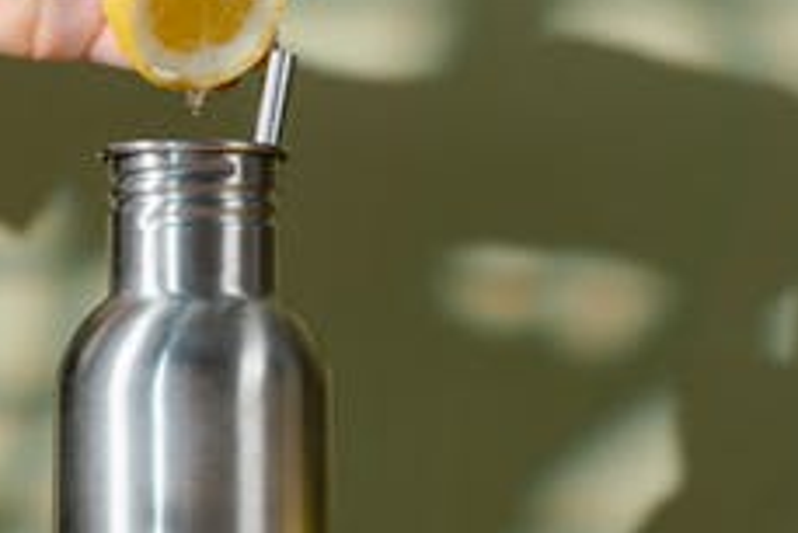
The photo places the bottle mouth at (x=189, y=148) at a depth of 973 mm.
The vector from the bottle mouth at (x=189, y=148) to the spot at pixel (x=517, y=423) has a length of 224 mm.
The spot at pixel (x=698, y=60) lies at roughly 1150 mm from the camera.
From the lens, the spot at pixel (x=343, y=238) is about 1145 mm away.
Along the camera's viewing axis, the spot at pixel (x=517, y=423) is 1144 mm out.
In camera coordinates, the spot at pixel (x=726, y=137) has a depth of 1149 mm.
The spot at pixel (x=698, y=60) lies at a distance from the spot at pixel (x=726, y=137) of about 27 mm.
